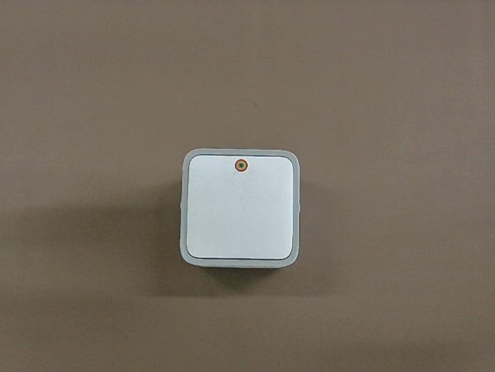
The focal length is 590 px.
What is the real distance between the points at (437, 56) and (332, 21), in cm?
17.3
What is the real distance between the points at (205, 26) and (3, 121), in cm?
34.0
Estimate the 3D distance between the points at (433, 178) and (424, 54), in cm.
19.9
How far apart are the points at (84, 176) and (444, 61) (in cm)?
58.1
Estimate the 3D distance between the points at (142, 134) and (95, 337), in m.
0.308
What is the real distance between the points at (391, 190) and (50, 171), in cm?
51.3
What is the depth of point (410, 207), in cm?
88.7
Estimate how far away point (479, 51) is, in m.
0.922
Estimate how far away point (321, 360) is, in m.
0.856
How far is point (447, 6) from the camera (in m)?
0.931
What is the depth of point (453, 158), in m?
0.896
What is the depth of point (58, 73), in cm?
90.4
